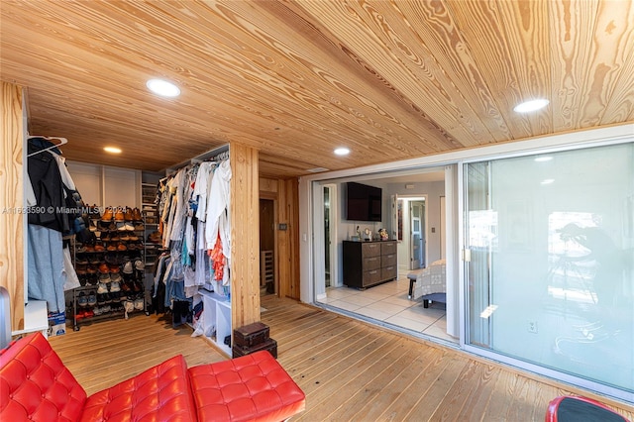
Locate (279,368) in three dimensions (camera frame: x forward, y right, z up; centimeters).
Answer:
(177, -25, -107)

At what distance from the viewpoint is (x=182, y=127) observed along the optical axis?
2.24 metres

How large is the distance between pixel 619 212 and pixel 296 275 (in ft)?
13.8

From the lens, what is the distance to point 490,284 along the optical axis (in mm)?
2811

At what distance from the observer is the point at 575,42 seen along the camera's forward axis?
1.14 metres

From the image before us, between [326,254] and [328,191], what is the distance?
1.36 m

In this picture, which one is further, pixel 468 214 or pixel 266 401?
pixel 468 214

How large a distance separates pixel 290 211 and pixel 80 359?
11.2 feet

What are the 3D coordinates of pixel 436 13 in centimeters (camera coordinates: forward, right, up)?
(98, 45, 74)

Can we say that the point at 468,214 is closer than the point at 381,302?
Yes

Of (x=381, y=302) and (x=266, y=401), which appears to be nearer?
(x=266, y=401)

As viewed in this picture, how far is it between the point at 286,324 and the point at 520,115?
3522mm

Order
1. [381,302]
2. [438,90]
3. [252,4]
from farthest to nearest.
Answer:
[381,302] → [438,90] → [252,4]

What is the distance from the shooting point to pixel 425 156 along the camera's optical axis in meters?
3.25

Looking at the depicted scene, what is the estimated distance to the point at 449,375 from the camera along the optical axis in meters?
2.47

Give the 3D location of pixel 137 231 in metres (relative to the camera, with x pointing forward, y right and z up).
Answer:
(4.08, -2.81, -0.32)

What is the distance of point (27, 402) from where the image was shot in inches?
41.5

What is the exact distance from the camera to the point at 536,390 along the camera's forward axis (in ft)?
7.39

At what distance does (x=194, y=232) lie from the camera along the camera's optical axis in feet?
9.76

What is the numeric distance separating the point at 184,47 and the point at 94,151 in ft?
8.91

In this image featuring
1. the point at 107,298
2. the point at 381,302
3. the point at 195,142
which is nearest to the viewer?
the point at 195,142

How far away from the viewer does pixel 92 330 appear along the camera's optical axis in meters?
3.40

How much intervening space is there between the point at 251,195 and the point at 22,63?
1.82m
